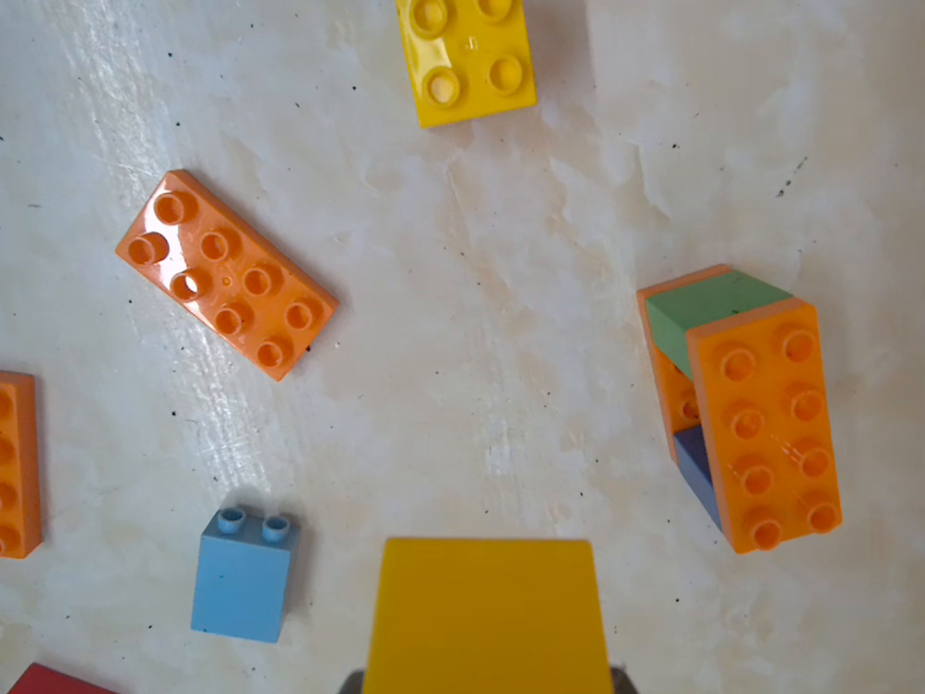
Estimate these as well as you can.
Can you estimate how wide the blue brick seen at x=243, y=549 actually is? Answer in a sentence.

The blue brick seen at x=243, y=549 is approximately 3.2 cm in width.

In terms of depth, which comes first from the camera: the yellow lego brick seen at x=465, y=30 or the blue brick seen at x=243, y=549? Answer in a sentence.

Looking at the yellow lego brick seen at x=465, y=30 and the blue brick seen at x=243, y=549, the camera sits closer to the yellow lego brick.

